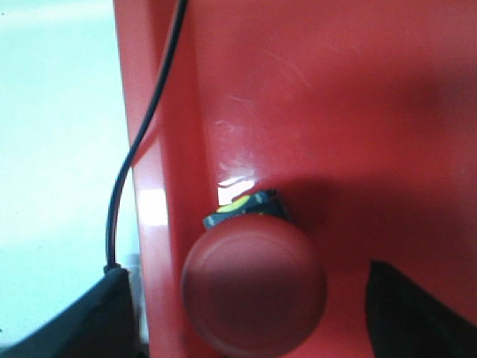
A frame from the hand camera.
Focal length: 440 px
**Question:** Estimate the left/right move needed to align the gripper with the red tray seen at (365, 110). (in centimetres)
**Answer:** right: 4.6 cm

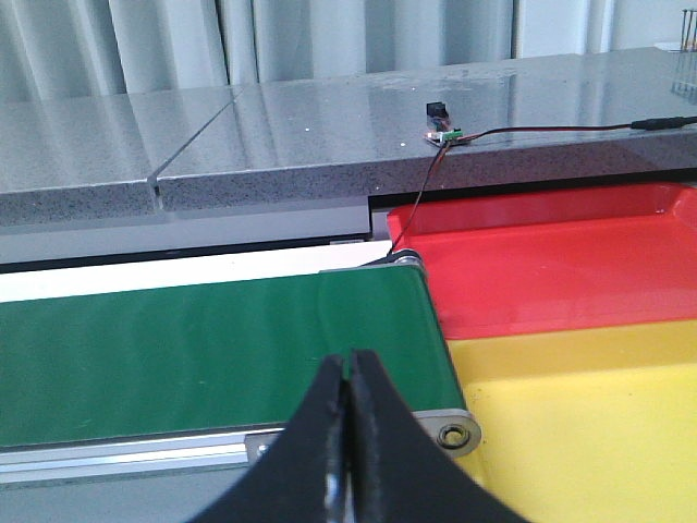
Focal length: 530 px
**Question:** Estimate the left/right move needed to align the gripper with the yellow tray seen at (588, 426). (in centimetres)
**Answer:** right: 14.5 cm

